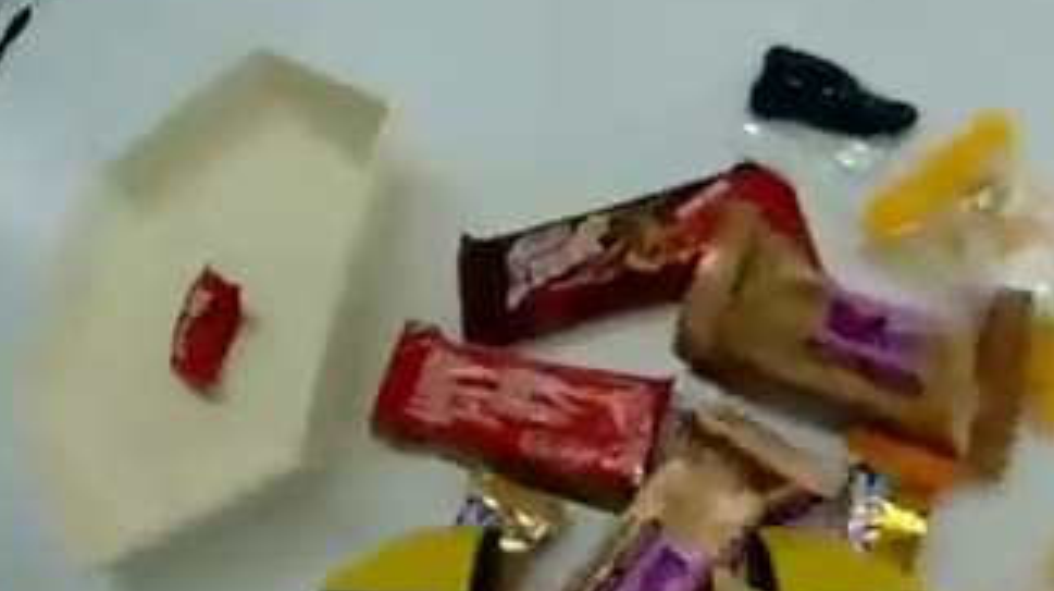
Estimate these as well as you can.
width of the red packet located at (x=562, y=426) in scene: 2.9 centimetres
